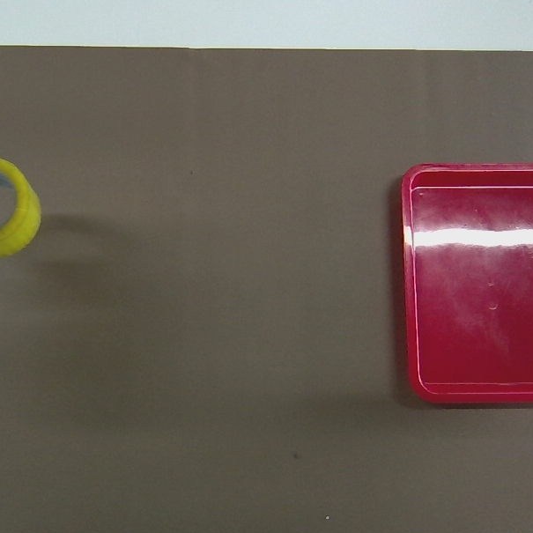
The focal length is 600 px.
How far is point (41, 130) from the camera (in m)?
0.887
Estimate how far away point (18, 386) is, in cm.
84.7
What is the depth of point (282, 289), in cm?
85.8
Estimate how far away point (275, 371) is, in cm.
84.5
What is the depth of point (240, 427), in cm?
83.9
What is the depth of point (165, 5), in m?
0.914
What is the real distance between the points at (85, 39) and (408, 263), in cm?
57.7
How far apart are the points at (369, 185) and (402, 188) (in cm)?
4.5
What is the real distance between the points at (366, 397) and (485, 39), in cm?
56.7
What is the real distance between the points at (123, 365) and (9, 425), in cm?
18.0
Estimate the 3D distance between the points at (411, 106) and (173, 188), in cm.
37.1
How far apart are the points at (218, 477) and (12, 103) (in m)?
0.616
